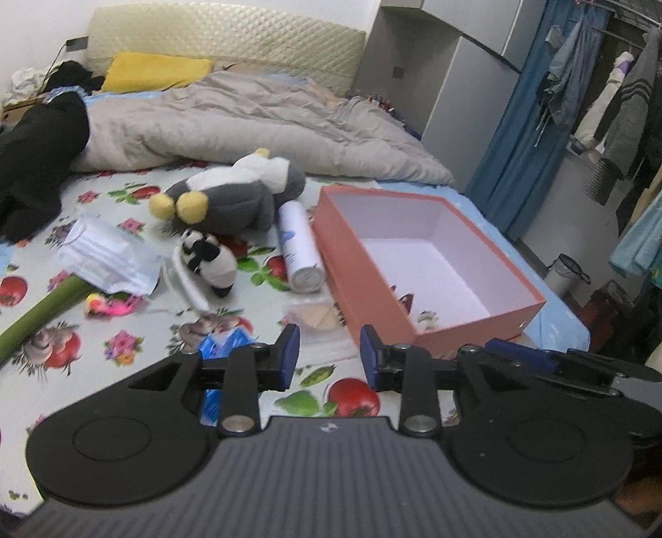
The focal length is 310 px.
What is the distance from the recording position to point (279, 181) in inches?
22.78

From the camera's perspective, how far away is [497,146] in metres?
2.164

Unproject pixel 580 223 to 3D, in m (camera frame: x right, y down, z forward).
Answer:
(1.847, -0.271, 1.711)

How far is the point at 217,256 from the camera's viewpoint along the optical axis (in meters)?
0.401

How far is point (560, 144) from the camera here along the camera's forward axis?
5.439 feet

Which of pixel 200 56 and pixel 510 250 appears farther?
pixel 200 56

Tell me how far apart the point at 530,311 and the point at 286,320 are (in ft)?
1.289

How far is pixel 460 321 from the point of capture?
20.91 inches

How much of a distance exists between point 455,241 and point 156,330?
1.976 ft

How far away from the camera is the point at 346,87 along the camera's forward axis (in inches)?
75.94

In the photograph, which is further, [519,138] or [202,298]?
[519,138]

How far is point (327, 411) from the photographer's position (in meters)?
0.344

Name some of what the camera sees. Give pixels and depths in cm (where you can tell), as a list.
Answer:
- grey duvet [248,123]: 75.4 cm
- blue packet [224,345]
- clear packet [317,320]
- pink toy [110,308]: 35.5 cm
- green stalk [37,315]
- white spray can [300,248]: 50.0 cm

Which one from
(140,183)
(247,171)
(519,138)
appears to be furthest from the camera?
(519,138)

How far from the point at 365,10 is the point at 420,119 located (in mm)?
913

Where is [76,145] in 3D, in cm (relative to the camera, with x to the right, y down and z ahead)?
(-58.1, -26.3, 49.3)

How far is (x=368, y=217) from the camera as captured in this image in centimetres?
63.0

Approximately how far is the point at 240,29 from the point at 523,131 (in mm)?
2182
